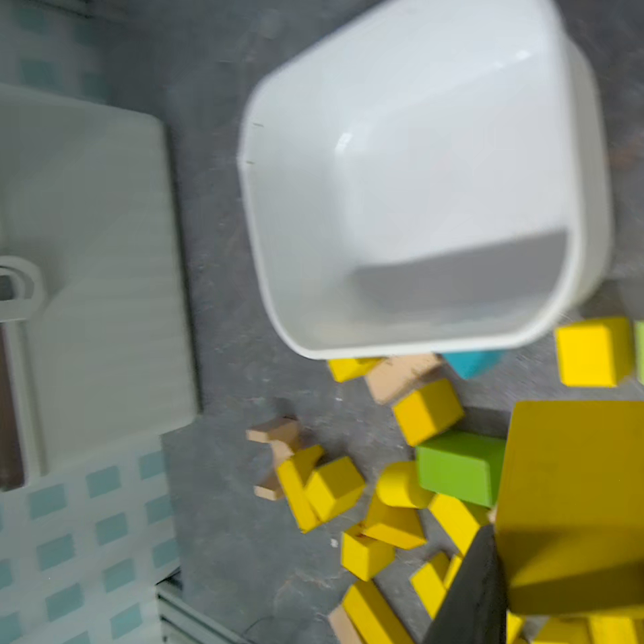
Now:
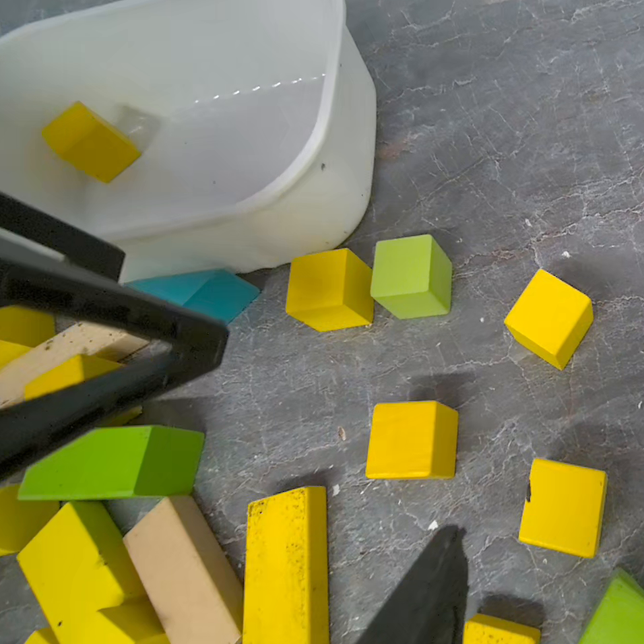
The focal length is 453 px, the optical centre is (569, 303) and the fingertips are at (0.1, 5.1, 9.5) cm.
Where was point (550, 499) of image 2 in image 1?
out of view
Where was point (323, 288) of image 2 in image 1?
[593, 370]
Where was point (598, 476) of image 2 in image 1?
out of view
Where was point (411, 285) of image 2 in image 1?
out of view
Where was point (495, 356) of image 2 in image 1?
out of view
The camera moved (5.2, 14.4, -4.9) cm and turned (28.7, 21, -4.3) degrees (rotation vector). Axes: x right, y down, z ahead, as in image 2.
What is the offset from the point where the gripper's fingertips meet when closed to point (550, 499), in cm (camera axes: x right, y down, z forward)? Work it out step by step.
Match in image 1: out of view, so can't triangulate
Depth by eye ~ 18.1 cm
Right of the camera ~ -0.8 cm
Down from the camera ~ 7.3 cm
From the fingertips = (right, down, depth) - fingertips = (-0.8, 7.3, 18.1) - (0.1, 5.1, 9.5) = (-0.9, 2.2, 8.6) cm
Between the fingers? no
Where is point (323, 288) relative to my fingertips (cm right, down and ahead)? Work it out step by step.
Match in image 1: (593, 370)
Lens distortion: small
Corrected for the turn = (593, 370) rotated by (-28.7, -21, 4.3) degrees = (385, 657)
Parallax in y = 657 - 288 = 369 px
Pixels from centre = 657 - 303 = 354 px
Depth = (focal length * move down - pixels from centre * move ahead) / parallax = (453 * 14.4 - 354 * (-4.9)) / 369 = (6523.2 - (-1734.6)) / 369 = 8257.8 / 369 = 22.4 cm
Right of the camera = (x - centre x) * depth / focal length = (323 - 569) * 22.4 / 453 = -12.2 cm
Down from the camera = (y - centre y) * depth / focal length = (288 - 303) * 22.4 / 453 = -0.7 cm
From the fingertips = (right, down, depth) - fingertips = (-12.2, -0.7, 22.4) - (0.1, 5.1, 9.5) = (-12.3, -5.8, 12.9) cm
Between the fingers? no
